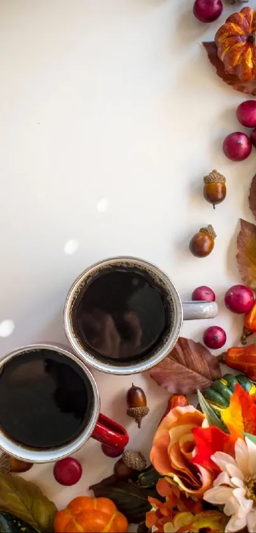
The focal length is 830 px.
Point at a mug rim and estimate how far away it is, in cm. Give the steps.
Position in the image: (133, 364)
Edges: (114, 373), (134, 258)
Apparent size = √((134 - 114)² + (373 - 258)²) = 117 px
Actual size ≈ 8.9 cm
Depth = focal length · actual size / apparent size = 830 · 8.9 / 117 = 63.1 cm
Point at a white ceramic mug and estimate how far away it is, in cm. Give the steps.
Position in the image: (173, 310)
Edges: (64, 324), (216, 305)
Apparent size = √((216 - 64)² + (324 - 305)²) = 153 px
Actual size ≈ 11.7 cm
Depth = focal length · actual size / apparent size = 830 · 11.7 / 153 = 63.5 cm
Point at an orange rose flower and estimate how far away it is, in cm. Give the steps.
Position in the image: (180, 451)
Edges: (173, 408), (188, 493)
Apparent size = √((188 - 173)² + (493 - 408)²) = 86 px
Actual size ≈ 5.9 cm
Depth = focal length · actual size / apparent size = 830 · 5.9 / 86 = 56.9 cm
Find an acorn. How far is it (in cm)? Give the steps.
Position in the image: (136, 404)
Edges: (133, 383), (140, 427)
Apparent size = √((140 - 133)² + (427 - 383)²) = 45 px
Actual size ≈ 3.6 cm
Depth = focal length · actual size / apparent size = 830 · 3.6 / 45 = 66.4 cm
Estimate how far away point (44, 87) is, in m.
0.684
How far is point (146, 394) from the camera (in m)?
0.684
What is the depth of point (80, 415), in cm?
64.2
